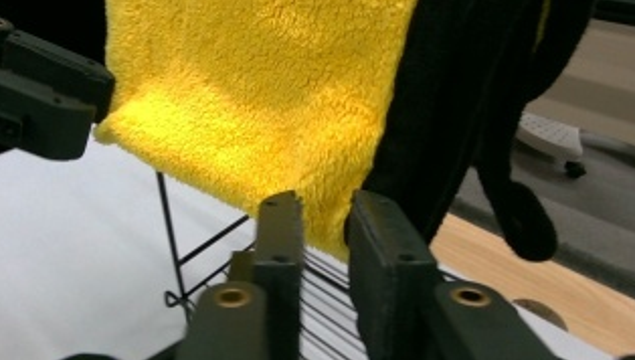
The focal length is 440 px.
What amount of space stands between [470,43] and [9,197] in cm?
48.1

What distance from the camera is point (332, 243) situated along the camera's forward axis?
0.430ft

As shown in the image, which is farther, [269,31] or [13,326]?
[13,326]

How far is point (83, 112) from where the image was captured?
0.152m

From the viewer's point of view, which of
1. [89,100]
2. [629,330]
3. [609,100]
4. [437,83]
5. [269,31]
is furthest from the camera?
[609,100]

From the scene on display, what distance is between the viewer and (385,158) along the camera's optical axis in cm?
11.6

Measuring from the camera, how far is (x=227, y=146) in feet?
0.512

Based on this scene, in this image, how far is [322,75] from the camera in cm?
13.9

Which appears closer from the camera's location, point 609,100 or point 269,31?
point 269,31

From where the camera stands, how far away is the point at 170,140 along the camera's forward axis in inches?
6.38

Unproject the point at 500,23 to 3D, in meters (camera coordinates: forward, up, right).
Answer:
(0.114, 0.039, 0.045)

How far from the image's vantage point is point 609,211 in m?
1.500

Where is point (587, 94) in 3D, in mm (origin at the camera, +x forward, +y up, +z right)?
(1226, 227, 714)

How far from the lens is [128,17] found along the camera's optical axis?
17.2 centimetres

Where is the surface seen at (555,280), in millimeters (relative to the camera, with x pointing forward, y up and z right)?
(417, -93, 218)

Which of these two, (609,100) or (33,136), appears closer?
(33,136)

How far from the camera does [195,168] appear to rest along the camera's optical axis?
0.513 ft

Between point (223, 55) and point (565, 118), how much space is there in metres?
1.348

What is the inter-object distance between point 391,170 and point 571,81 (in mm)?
1325

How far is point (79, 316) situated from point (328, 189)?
0.296 metres

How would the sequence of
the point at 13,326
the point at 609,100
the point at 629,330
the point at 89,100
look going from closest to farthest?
the point at 89,100
the point at 13,326
the point at 629,330
the point at 609,100

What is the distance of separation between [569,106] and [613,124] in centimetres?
11.5

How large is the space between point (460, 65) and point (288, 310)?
83 millimetres
